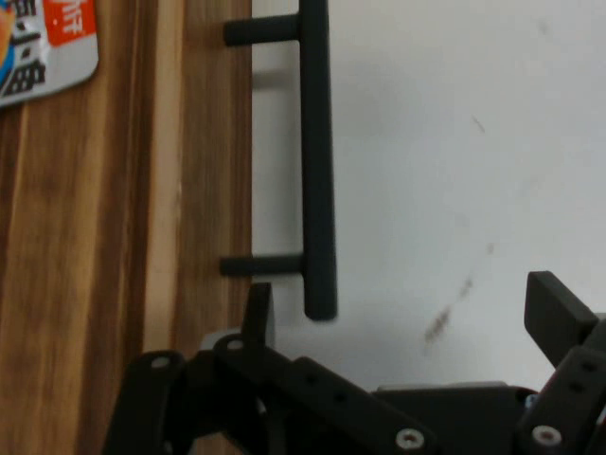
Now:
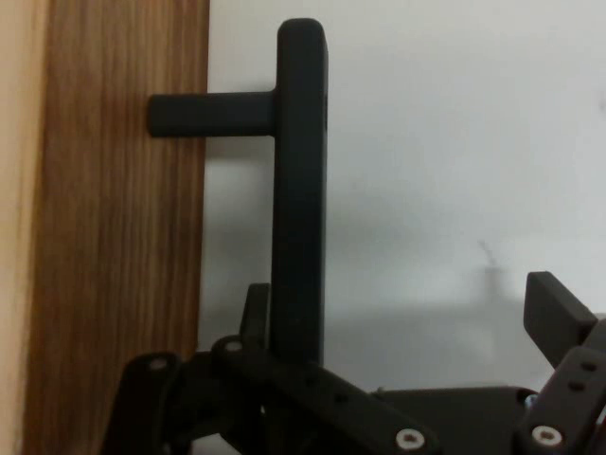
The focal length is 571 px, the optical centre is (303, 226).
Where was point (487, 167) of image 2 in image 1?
[472, 72]
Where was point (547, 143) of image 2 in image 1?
[510, 54]
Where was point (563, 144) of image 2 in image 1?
[520, 54]
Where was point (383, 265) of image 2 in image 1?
[408, 138]
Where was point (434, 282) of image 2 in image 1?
[442, 144]
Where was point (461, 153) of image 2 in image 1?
[455, 64]
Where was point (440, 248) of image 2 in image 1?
[445, 123]
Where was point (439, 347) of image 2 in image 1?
[448, 183]
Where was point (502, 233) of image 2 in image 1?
[484, 110]
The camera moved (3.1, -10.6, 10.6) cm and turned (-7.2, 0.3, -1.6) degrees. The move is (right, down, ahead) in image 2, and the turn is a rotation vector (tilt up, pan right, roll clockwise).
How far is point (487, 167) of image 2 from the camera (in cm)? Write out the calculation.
Match in image 1: (472, 72)
Lens distortion: small
Corrected for the turn = (472, 72) rotated by (7.2, -0.3, 1.6) degrees = (481, -3)
Disparity in y = -3 − 167 = -170 px
Pixels from centre = -3 − 226 = -229 px
Depth = (focal length × move down − pixels from centre × move ahead) / disparity = (571 × (-10.6) − (-229) × 10.6) / (-170) = (-6052.6 − (-2427.4)) / (-170) = -3625.2 / (-170) = 21.3 cm
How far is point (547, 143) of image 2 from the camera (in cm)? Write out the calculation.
Match in image 1: (510, 54)
Lens distortion: small
Corrected for the turn = (510, 54) rotated by (7.2, -0.3, 1.6) degrees = (522, -21)
Disparity in y = -21 − 143 = -164 px
Pixels from centre = -21 − 226 = -247 px
Depth = (focal length × move down − pixels from centre × move ahead) / disparity = (571 × (-10.6) − (-247) × 10.6) / (-164) = (-6052.6 − (-2618.2)) / (-164) = -3434.4 / (-164) = 20.9 cm
